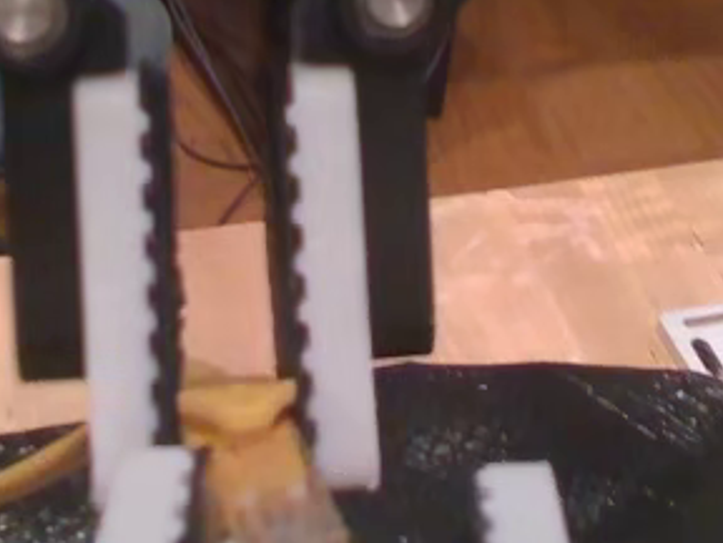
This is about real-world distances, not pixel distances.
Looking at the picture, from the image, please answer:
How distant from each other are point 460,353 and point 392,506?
17.5cm

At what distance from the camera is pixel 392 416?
1.729ft

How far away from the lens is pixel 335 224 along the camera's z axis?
0.459 feet

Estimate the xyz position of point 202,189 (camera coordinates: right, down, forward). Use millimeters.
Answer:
(-207, -106, 1988)

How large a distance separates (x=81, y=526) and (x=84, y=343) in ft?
1.153

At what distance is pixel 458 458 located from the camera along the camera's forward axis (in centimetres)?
51.6

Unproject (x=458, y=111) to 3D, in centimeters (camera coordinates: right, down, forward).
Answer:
(14.2, -23.4, 223.9)

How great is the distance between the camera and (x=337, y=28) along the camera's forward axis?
13.6cm

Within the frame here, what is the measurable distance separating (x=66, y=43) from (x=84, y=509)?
36.8 centimetres

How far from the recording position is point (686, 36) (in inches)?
95.41

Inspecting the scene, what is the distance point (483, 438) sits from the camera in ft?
1.718

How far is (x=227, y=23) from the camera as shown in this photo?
6.740ft

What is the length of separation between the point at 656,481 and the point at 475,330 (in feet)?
0.554

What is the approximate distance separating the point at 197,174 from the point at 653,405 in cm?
150.7

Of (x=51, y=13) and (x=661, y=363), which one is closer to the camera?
(x=51, y=13)

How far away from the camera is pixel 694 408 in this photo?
548mm

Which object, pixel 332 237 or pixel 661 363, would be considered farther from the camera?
pixel 661 363

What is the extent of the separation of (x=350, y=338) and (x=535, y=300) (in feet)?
1.820

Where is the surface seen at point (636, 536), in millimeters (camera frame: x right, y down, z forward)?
(88, 85, 501)

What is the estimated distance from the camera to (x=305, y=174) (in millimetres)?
139
